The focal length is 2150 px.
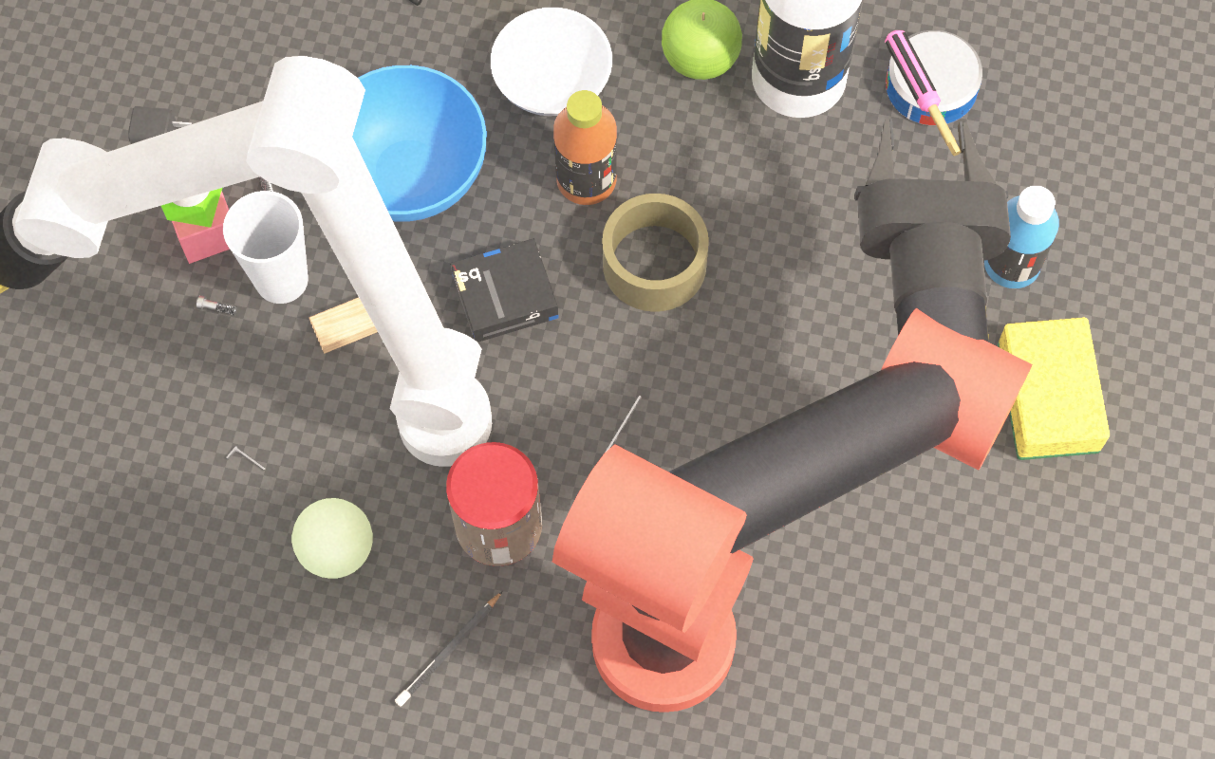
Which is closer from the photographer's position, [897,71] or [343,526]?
[343,526]

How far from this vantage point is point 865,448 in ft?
5.002

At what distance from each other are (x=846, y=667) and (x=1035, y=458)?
0.819 ft

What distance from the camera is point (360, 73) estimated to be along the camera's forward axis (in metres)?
1.995

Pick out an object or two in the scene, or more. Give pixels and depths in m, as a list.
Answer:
- bolt (214, 305): 1.897 m

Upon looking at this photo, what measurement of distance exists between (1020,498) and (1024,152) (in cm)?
33.4

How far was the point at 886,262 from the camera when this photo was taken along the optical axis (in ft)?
6.298

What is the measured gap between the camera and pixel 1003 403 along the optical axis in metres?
1.594

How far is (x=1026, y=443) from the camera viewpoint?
1813 mm

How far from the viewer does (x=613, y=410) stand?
1868 mm

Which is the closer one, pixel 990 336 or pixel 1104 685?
pixel 1104 685

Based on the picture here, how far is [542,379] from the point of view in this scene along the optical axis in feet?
6.166

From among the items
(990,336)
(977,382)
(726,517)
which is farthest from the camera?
(990,336)

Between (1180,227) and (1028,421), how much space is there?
0.853 ft

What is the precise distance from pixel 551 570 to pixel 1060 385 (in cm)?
46.1

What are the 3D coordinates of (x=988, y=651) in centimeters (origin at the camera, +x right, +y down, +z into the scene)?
(31.7, 22.6, 178.6)

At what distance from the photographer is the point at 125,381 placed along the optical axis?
1.881 meters

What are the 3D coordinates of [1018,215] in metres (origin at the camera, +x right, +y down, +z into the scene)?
(0.348, -0.139, 1.819)
